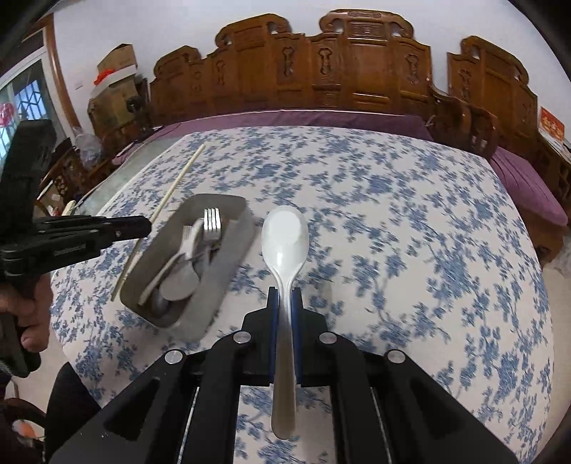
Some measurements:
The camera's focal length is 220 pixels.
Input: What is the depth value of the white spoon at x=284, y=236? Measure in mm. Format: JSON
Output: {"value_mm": 136}
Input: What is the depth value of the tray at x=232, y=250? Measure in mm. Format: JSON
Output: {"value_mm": 273}
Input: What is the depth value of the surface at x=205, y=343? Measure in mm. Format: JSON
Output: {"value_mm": 226}
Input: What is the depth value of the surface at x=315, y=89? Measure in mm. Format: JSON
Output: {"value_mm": 1013}
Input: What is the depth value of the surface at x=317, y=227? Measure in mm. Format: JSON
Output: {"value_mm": 322}
